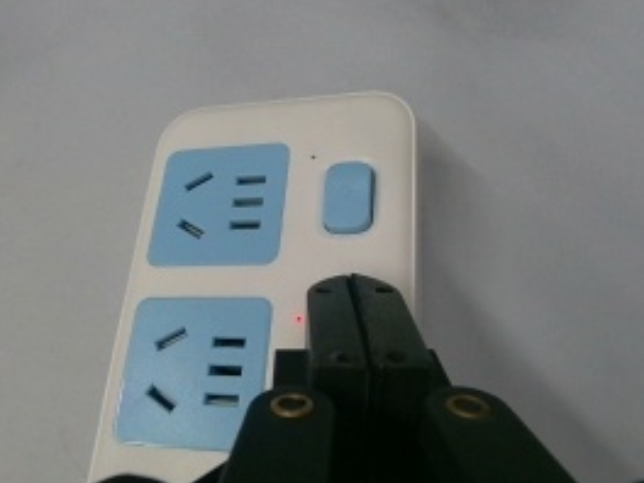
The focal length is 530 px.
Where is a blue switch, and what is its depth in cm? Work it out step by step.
Pixel: (352, 193)
Edges: (325, 197), (372, 197)
Apparent span = 372 - 325 = 47 px
True span ≈ 1.1 cm
Distance from the camera = focal length * true span / apparent span = 530 * 1.1 / 47 = 12.4 cm
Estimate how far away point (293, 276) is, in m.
0.120
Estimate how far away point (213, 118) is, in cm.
14.5
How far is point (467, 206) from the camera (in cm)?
14.8
